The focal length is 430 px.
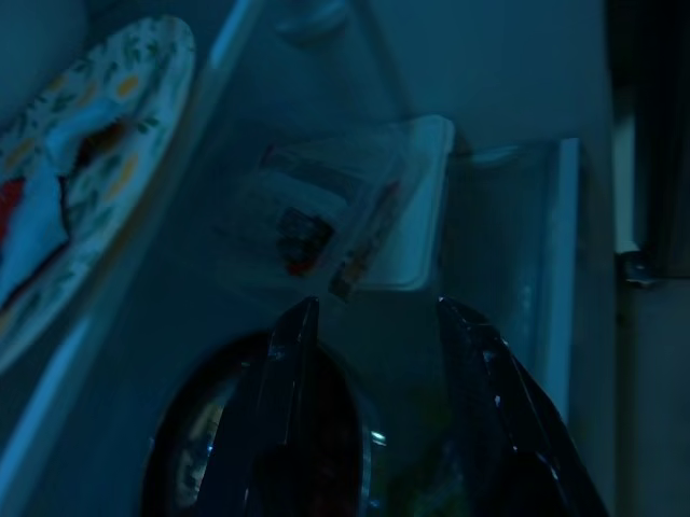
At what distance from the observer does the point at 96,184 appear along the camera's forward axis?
0.177m

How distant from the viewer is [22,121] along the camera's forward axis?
0.885 feet

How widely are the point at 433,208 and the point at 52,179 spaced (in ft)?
0.740

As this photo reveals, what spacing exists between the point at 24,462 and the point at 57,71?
26.1cm

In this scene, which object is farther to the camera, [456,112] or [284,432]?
[456,112]

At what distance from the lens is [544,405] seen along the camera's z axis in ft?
0.245

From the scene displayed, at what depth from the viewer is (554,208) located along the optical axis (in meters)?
0.322

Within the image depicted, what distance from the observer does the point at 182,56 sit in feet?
0.570

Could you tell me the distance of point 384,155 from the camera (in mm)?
330

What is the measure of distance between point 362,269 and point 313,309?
0.186 m

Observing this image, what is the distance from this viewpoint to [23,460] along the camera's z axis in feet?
0.407

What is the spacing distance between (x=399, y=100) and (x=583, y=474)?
0.309 metres

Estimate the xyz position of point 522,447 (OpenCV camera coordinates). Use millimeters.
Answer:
(28, 29, 67)

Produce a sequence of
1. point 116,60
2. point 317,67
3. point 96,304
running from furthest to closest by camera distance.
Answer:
point 317,67
point 116,60
point 96,304

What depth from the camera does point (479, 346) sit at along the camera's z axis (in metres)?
0.086

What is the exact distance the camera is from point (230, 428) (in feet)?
0.235

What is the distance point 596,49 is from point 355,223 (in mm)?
186

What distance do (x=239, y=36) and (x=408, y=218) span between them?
6.44 inches

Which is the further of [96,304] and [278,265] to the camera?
[278,265]

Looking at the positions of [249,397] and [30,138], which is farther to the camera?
[30,138]

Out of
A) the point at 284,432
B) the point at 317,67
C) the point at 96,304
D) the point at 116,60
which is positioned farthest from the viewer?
the point at 317,67

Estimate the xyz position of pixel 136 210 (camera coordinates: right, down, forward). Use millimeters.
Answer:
(-77, -18, 156)

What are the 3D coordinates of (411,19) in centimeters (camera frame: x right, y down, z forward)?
(4.1, -15.2, 26.8)
